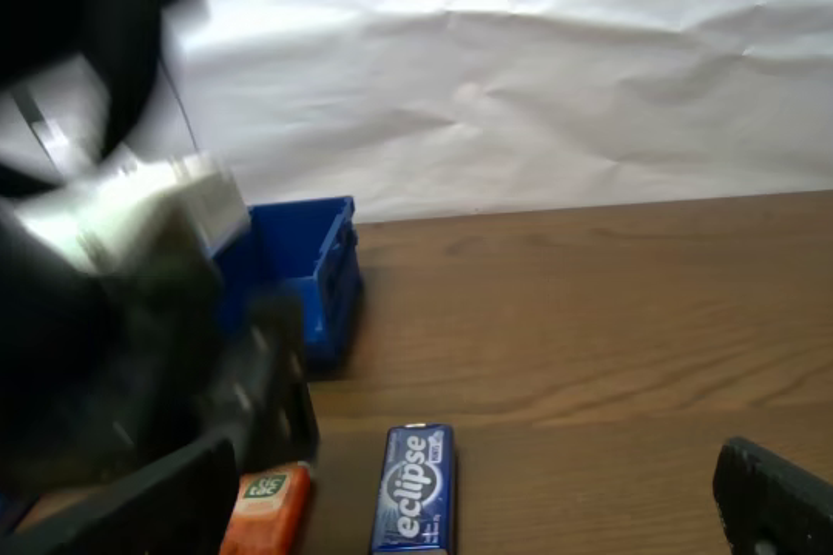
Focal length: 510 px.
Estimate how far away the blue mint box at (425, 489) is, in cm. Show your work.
Physical size ≈ 3.8 cm
Opposite edges: (379, 488), (453, 490)
Size in pixels = √((453 − 379)² + (490 − 488)²) = 74 px
Distance = focal length × physical size / size in pixels = 510 × 3.8 / 74 = 26.2 cm
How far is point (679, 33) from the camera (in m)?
0.52
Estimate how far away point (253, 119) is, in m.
0.54
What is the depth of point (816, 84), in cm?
55.7
